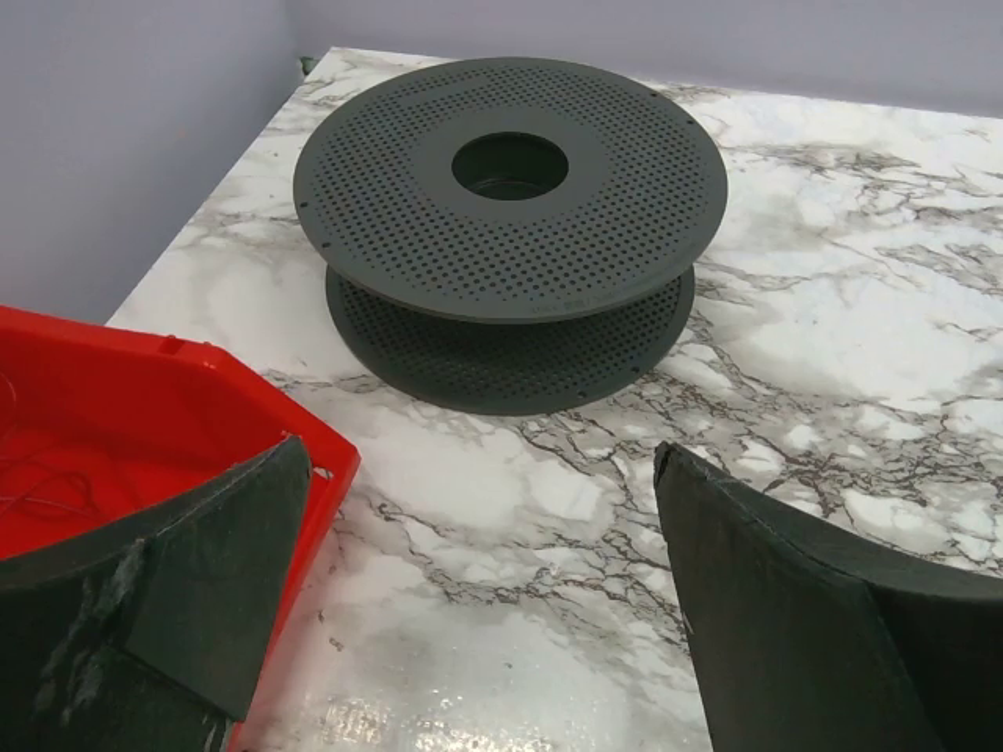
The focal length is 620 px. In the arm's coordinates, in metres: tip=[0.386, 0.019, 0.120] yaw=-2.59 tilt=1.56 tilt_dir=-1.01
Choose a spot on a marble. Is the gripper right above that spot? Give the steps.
Marble: pixel (478, 613)
Where the gripper would land: (487, 608)
Offset right in the picture ≈ -0.003 m
Offset up in the picture ≈ -0.002 m
Picture right, in the arm's axes = (cos(yaw), sin(yaw)) = (cos(-2.59), sin(-2.59)) = (-0.852, -0.524)
Picture up, in the arm's axes = (-sin(yaw), cos(yaw)) = (0.524, -0.852)
Move = offset right * picture right + offset up * picture up = -0.003 * (-0.852, -0.524) + (-0.002) * (0.524, -0.852) = (0.002, 0.003) m
New position = tip + move = (0.386, 0.019) + (0.002, 0.003) = (0.388, 0.022) m
Distance to move = sqrt(0.002^2 + 0.003^2) = 0.004 m
Lined up (within 0.02 m)? 0.004 < 0.02, so yes
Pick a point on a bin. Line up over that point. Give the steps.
Bin: pixel (110, 425)
Where the gripper would land: (487, 608)
Offset right in the picture ≈ -0.156 m
Offset up in the picture ≈ 0.065 m
Picture right, in the arm's axes = (cos(yaw), sin(yaw)) = (cos(-2.59), sin(-2.59)) = (-0.852, -0.524)
Picture up, in the arm's axes = (-sin(yaw), cos(yaw)) = (0.524, -0.852)
Move = offset right * picture right + offset up * picture up = -0.156 * (-0.852, -0.524) + 0.065 * (0.524, -0.852) = (0.167, 0.026) m
New position = tip + move = (0.386, 0.019) + (0.167, 0.026) = (0.553, 0.045) m
Distance to move = sqrt(0.167^2 + 0.026^2) = 0.169 m
Lined up before moving (within 0.02 m)? 0.169 >= 0.02, so no
